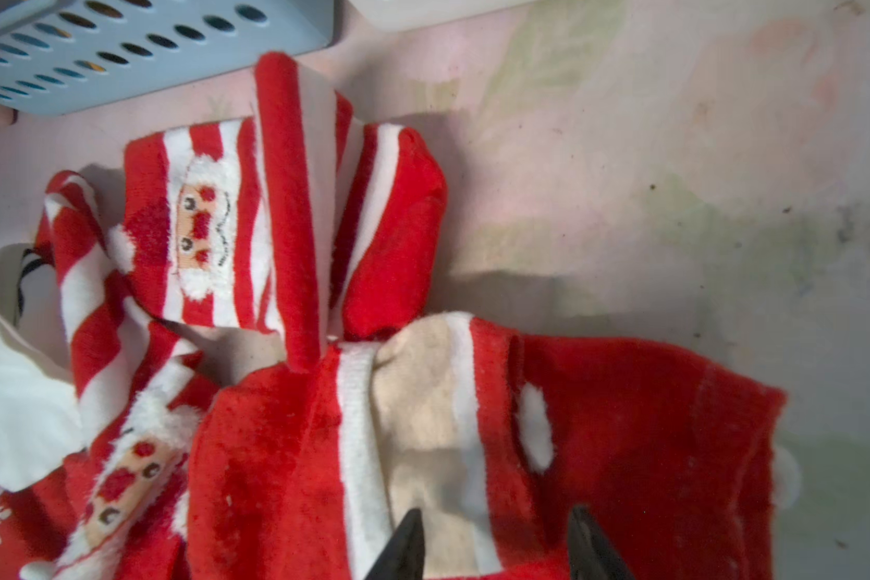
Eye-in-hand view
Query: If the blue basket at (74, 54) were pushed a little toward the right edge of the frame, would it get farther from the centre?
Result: no
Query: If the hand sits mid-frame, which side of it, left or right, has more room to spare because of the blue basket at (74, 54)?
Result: right
